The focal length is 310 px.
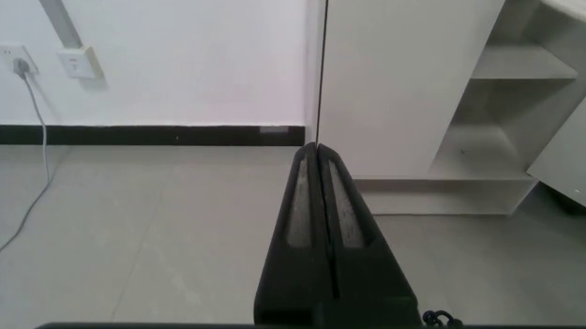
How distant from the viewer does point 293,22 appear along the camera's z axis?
574 mm

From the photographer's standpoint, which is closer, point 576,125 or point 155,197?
point 576,125

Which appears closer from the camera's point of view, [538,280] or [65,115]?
[538,280]

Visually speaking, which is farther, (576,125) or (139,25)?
(139,25)

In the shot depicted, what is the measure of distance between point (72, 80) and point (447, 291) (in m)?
0.848

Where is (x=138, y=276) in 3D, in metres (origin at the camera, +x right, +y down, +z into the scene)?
(-0.273, 0.196, 0.526)

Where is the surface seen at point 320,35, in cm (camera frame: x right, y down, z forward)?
(3.2, -15.7, 36.9)

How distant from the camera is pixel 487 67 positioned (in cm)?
46.2

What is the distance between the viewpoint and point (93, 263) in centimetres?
54.0

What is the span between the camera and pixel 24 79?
0.625 m

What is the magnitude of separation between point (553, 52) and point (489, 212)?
0.314m

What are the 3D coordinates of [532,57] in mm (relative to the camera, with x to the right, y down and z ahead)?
(388, -174, 493)

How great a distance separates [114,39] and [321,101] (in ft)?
1.469

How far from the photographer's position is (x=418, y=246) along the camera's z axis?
0.580m

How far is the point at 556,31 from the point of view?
0.489 m

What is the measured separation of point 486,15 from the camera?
36.0cm

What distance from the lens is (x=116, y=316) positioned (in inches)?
18.91

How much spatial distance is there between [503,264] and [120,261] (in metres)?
0.702

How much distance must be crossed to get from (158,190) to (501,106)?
0.737 meters

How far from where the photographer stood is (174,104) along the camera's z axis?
684 mm

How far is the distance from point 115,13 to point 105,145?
1.079 feet
